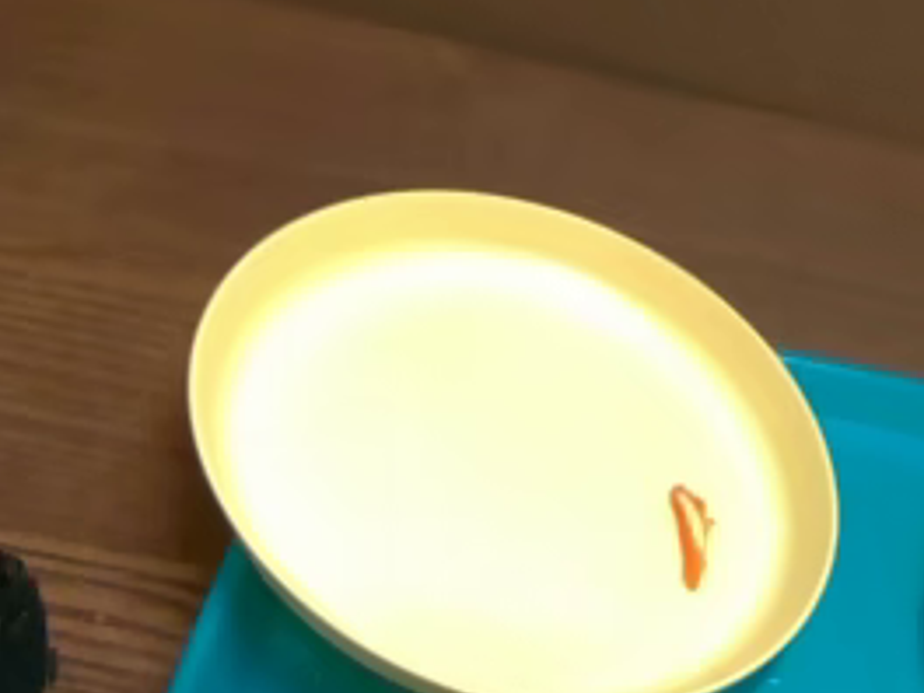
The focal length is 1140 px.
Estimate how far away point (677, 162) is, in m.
0.54
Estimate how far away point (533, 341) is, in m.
0.37
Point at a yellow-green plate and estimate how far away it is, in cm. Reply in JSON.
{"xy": [512, 449], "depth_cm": 33.5}
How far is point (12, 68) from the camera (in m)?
0.48
